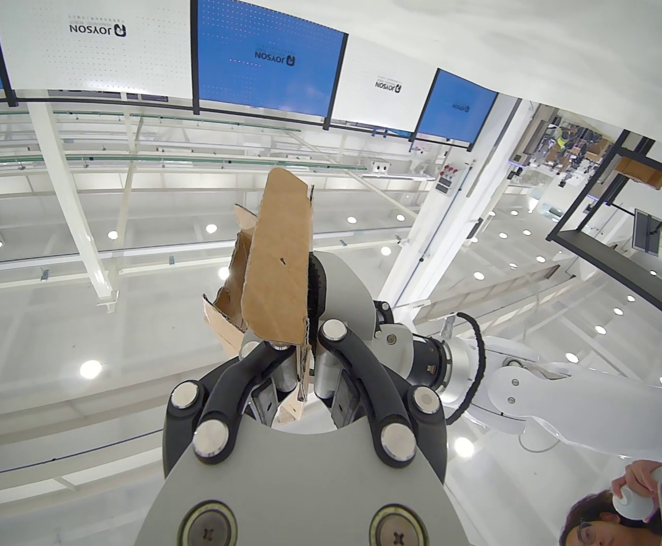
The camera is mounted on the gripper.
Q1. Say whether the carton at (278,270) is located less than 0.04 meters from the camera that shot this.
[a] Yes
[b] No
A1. b

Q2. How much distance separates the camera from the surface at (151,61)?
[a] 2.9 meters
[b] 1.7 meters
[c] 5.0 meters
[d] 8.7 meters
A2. b

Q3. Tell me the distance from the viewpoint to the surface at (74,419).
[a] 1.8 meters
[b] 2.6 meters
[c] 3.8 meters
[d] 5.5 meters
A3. b

